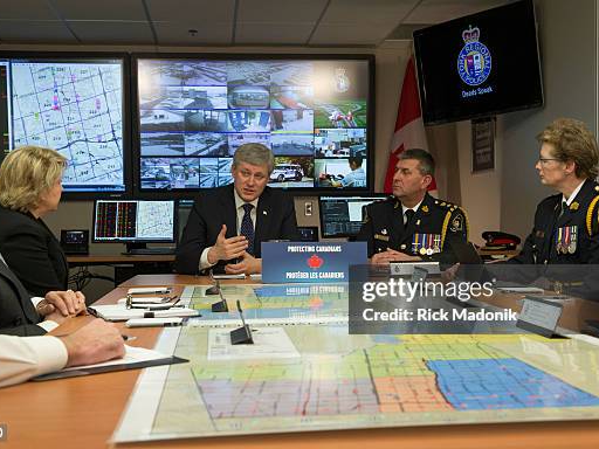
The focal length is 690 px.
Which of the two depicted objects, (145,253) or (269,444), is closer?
(269,444)

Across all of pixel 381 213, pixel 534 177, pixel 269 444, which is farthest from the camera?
pixel 534 177

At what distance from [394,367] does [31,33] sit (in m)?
5.22

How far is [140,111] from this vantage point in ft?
18.8

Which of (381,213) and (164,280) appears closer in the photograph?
(164,280)

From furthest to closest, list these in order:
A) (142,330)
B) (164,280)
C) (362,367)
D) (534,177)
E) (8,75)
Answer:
1. (8,75)
2. (534,177)
3. (164,280)
4. (142,330)
5. (362,367)

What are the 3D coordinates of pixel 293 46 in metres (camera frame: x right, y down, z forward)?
(-0.06, -1.52, 5.92)

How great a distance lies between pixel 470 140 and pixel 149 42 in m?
2.81

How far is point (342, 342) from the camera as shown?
1343 millimetres

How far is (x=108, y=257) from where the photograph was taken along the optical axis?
478 centimetres

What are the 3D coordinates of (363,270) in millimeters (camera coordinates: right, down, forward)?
(129, 94, 1413)

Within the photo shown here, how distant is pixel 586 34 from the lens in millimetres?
4053

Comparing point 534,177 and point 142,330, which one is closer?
point 142,330

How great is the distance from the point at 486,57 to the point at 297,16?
1.41 m

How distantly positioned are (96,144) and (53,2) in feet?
4.19

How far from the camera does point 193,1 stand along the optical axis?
188 inches

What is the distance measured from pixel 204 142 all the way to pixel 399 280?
185 inches

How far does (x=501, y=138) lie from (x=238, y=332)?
169 inches

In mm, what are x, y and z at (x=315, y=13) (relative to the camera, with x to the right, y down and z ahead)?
(115, -1541, 5074)

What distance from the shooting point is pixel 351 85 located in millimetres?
5894

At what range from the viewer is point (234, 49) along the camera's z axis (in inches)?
232

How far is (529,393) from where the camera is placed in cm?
95

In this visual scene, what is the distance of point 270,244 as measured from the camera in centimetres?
259
